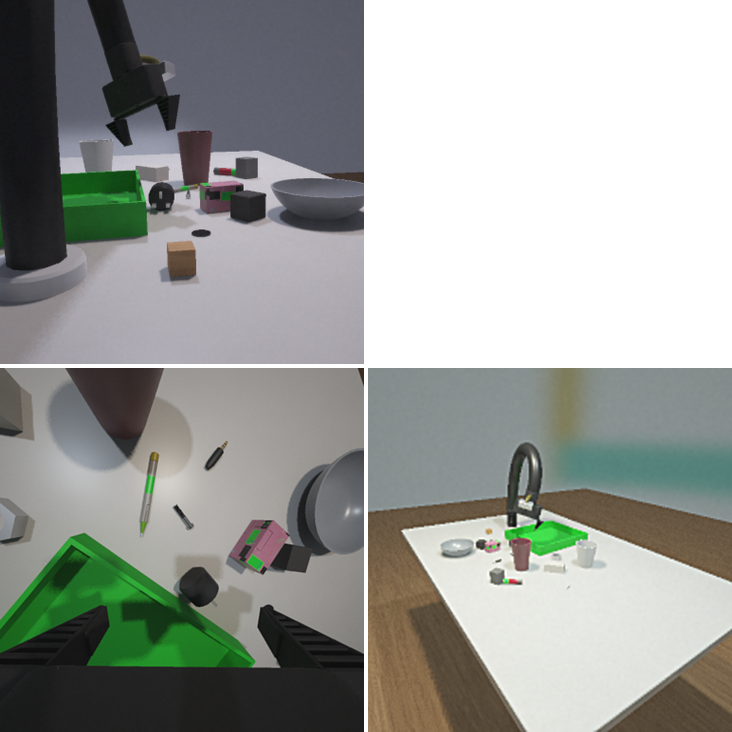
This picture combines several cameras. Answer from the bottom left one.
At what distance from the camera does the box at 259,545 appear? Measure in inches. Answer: Looks like 8.1in.
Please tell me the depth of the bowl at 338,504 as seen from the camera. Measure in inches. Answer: Its depth is about 10.9in.
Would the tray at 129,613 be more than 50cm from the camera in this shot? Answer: no
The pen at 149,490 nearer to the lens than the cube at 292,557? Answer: yes
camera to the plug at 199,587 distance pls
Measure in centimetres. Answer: 19.6cm, roughly.
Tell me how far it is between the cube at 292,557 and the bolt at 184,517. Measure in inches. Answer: That's roughly 6.2in.
